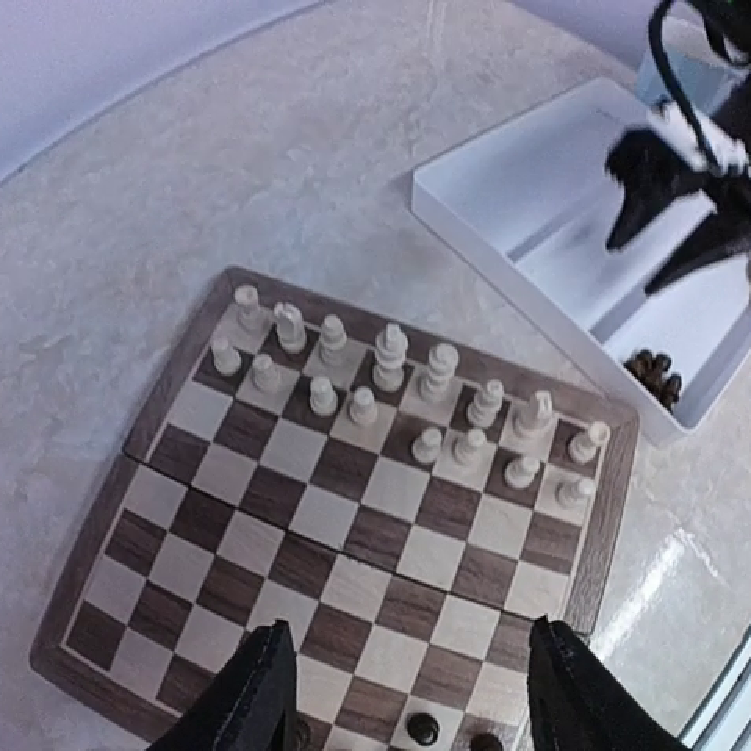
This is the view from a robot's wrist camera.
Is the white tray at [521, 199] within 4 cm of the gripper's line of approach? Reply YES or NO.
NO

Is it a move to the right to line the TCP up with the board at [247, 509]? Reply YES or NO.
NO

What forward advance puts the fingertips level with the white tray, in centimeters? A rough figure will do. Number only.
38

Approach-axis distance from fingertips to the board, please. Report lengths in centimeters. A rough figure will do. Number only.
16

